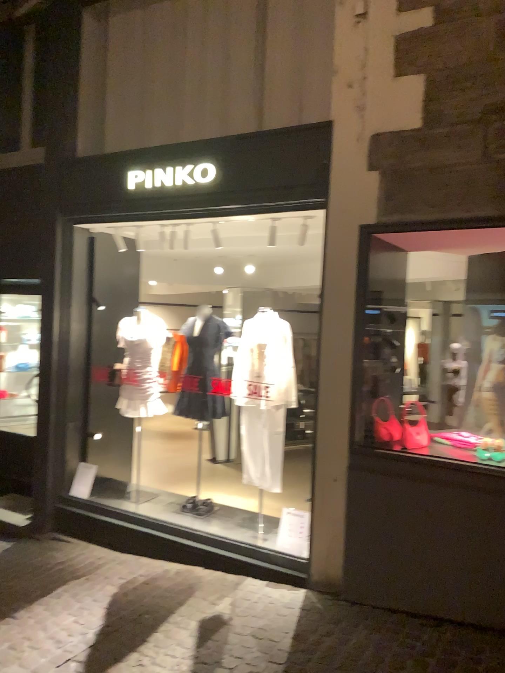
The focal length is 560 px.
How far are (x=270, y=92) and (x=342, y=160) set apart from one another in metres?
1.03

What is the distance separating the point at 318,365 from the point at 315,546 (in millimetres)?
1187

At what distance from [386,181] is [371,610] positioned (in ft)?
8.55

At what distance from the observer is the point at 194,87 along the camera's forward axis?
4629 millimetres

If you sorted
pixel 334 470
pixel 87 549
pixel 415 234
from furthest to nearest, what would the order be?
pixel 87 549 > pixel 334 470 > pixel 415 234

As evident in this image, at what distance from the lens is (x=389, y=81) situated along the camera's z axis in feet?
11.4

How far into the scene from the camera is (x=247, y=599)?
3.59 meters

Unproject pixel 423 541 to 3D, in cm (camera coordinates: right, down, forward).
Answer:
(101, 125, 330)

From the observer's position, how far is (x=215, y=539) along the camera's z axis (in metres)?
4.18

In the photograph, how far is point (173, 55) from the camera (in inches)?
188

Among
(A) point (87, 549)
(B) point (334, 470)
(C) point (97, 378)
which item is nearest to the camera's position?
(B) point (334, 470)

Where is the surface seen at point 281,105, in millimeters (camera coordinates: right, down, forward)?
(225, -1685, 4223)

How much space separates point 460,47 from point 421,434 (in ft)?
7.65

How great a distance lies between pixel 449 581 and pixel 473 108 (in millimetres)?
2713

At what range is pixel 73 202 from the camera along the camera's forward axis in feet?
15.8

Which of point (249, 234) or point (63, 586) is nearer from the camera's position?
point (63, 586)

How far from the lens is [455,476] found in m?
3.24

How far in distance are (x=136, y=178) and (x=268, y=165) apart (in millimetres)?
1150

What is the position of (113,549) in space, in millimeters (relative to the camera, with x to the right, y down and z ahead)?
(-1112, 1771, 4512)

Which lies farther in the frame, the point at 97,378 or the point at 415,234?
the point at 97,378

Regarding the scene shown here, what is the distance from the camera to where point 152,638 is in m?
3.16

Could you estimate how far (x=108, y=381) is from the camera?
4965mm

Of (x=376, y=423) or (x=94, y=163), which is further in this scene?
(x=94, y=163)
